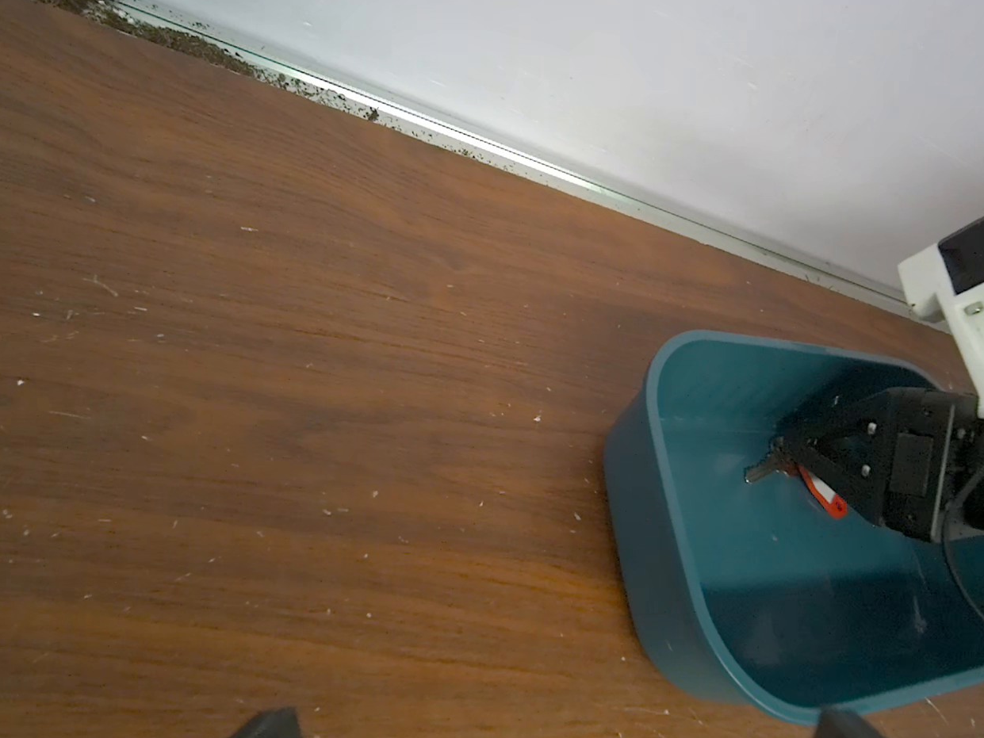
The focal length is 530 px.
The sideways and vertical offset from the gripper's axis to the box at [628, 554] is 3.9 cm right and 7.7 cm down.
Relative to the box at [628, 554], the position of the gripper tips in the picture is lower.
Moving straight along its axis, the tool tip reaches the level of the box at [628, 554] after 13.2 cm.
